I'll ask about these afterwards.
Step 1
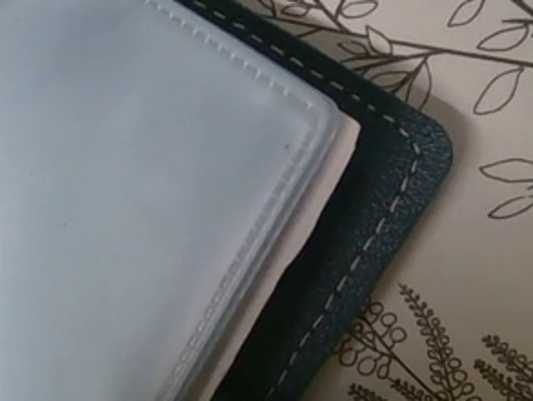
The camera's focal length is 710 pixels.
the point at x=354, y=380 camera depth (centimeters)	9.5
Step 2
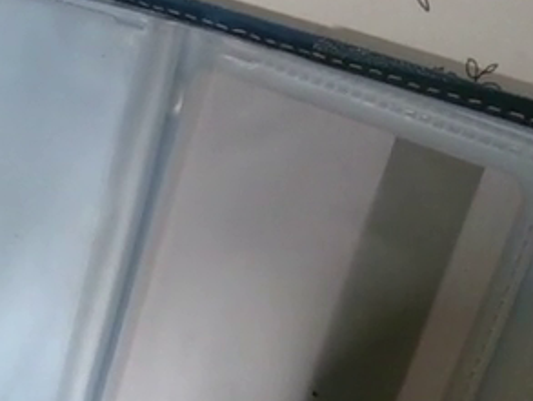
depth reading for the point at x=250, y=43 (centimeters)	11.1
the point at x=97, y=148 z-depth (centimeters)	12.1
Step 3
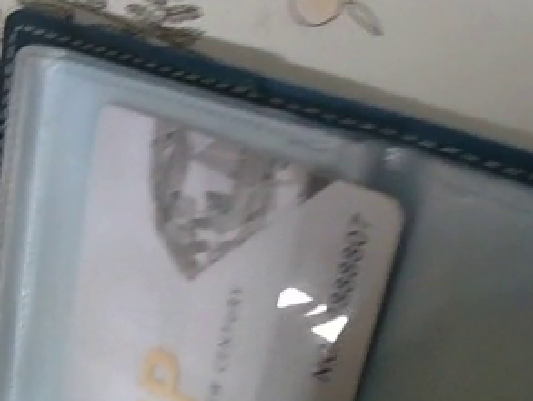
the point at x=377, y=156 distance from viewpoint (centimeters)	10.0
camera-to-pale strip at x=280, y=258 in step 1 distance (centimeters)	8.6
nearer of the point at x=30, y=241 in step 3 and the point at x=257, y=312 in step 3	point at x=257, y=312 in step 3
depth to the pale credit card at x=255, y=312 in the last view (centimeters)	10.8
